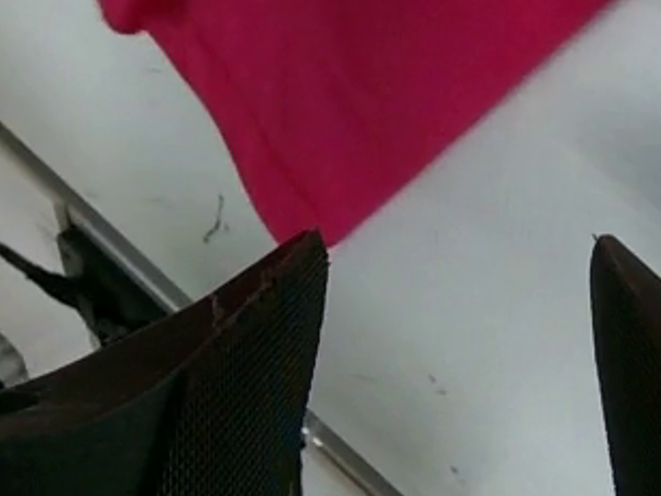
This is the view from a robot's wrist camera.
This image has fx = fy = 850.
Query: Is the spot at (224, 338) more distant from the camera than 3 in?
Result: yes
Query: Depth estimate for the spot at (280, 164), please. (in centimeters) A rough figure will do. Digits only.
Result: 30
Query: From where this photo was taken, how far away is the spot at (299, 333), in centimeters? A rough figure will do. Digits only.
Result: 13
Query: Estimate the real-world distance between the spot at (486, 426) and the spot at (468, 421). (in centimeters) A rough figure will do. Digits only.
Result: 1
